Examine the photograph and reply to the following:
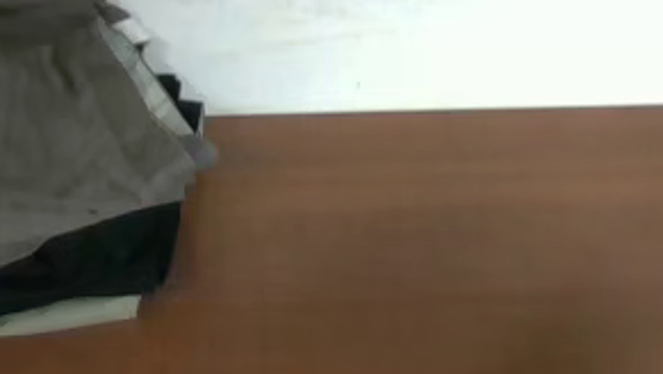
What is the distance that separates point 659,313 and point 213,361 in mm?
369

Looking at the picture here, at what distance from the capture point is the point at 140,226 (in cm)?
56.5

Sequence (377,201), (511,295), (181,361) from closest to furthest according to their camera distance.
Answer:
(181,361), (511,295), (377,201)

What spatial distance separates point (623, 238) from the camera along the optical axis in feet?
2.252

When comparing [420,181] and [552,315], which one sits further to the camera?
[420,181]

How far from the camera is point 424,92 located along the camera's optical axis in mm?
795

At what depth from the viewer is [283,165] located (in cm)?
72.8

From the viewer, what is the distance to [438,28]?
74.8cm

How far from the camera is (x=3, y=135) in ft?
2.037

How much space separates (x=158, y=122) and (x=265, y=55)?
0.166 metres

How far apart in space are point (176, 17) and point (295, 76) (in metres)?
0.133

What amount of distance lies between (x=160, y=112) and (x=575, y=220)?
0.391 metres

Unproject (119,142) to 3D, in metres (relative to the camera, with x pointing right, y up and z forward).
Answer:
(-0.172, 0.036, 0.595)

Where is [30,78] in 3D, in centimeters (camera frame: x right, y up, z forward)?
(-27.3, 9.8, 66.4)

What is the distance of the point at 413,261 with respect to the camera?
645 millimetres

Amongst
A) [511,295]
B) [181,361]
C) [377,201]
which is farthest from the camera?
[377,201]

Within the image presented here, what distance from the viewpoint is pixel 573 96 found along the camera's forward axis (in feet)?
2.712

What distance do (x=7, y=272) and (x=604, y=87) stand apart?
63.2 cm

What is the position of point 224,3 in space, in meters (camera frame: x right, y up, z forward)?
(-0.101, 0.170, 0.697)

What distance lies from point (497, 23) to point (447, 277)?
0.896 feet

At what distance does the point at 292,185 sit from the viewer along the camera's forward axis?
27.78 inches

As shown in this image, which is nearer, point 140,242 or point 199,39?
point 140,242

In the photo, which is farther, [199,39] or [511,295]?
[199,39]
